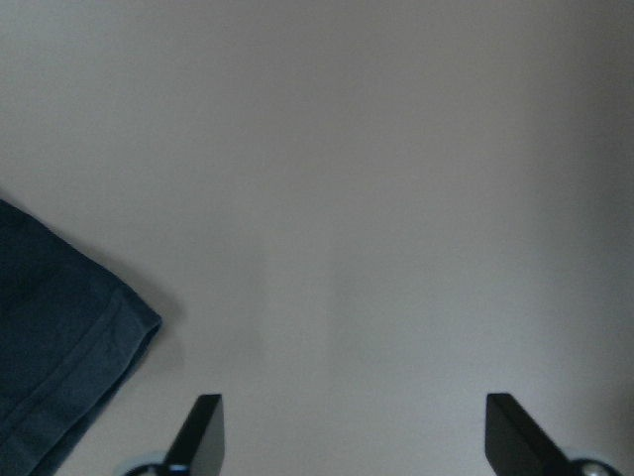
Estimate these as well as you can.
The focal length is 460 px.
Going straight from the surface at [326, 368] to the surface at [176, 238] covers 9.7 cm.
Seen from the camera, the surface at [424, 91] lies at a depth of 24.7 cm.
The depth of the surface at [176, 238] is 22.3 cm.
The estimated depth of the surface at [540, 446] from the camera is 10.8 cm.
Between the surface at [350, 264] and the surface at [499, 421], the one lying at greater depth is the surface at [350, 264].
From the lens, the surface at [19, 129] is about 22.5 cm away.
